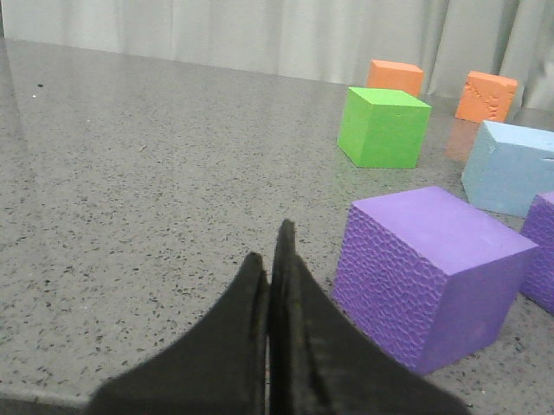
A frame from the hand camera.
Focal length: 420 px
Q: If you covered the left half of this photo with your hand, would most of the green cube at x=383, y=127 still be visible?
A: yes
Q: With the least rotation, the arm should get the purple cube at x=428, y=272 off the edge of the image. Should the camera yaw left or right?
A: left
Q: Comparing closeness to the camera, which of these claims is accurate: the green cube at x=383, y=127 is nearer or the purple cube at x=428, y=272 is nearer?
A: the purple cube is nearer
Q: If the purple cube at x=428, y=272 and the green cube at x=383, y=127 were slid sideways until both sat on one line of sight from the camera, which would be hidden behind the other, the green cube at x=383, y=127 or the purple cube at x=428, y=272?
A: the green cube
